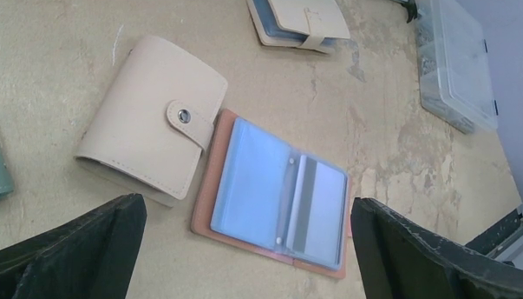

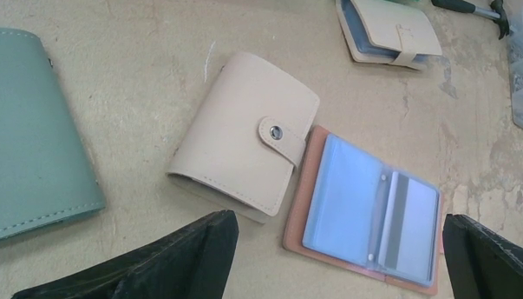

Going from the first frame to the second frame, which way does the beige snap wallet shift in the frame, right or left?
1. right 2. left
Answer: 1.
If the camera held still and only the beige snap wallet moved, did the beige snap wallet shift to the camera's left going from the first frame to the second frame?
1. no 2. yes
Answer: 1.
